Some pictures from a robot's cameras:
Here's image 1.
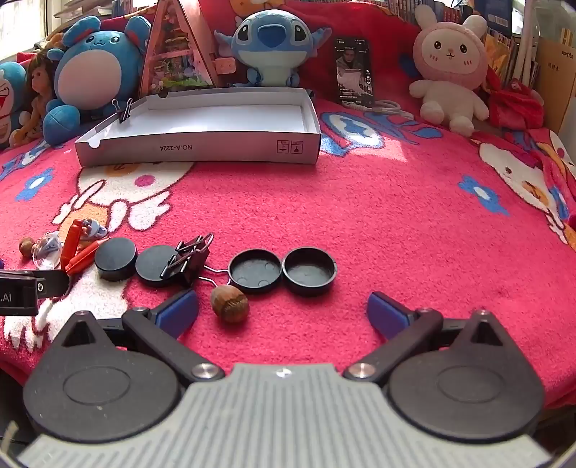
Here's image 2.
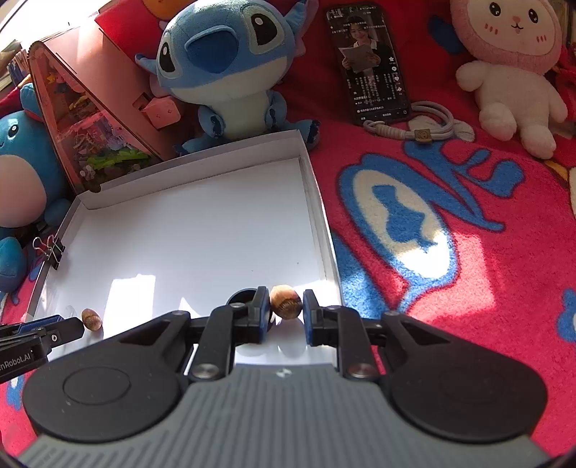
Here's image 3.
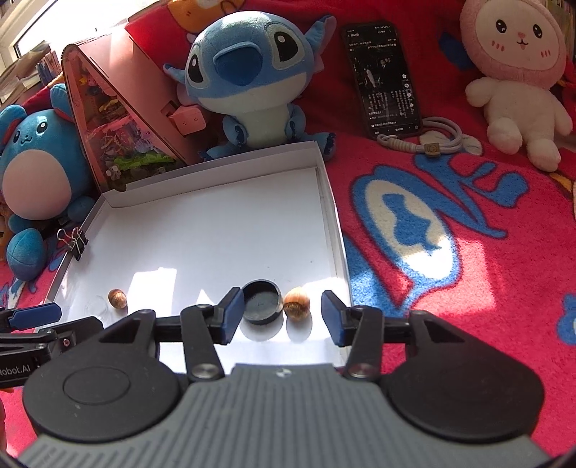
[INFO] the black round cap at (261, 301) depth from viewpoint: 0.193 m
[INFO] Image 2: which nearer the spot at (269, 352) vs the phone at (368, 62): The spot at (269, 352)
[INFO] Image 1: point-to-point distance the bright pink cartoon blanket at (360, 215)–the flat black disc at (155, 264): 0.162 m
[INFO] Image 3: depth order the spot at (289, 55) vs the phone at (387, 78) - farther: The phone at (387, 78)
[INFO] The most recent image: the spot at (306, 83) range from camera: 0.268 m
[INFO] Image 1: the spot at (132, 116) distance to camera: 0.380 m
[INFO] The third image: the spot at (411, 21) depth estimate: 0.254 m
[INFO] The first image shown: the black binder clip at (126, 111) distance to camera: 0.355 m
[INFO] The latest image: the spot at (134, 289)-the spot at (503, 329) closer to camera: The spot at (503, 329)
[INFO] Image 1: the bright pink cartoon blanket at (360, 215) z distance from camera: 0.218 m
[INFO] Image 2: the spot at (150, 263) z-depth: 0.223 m
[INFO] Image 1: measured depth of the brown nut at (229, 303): 0.137 m
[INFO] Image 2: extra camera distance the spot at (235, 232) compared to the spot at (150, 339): 0.154 m
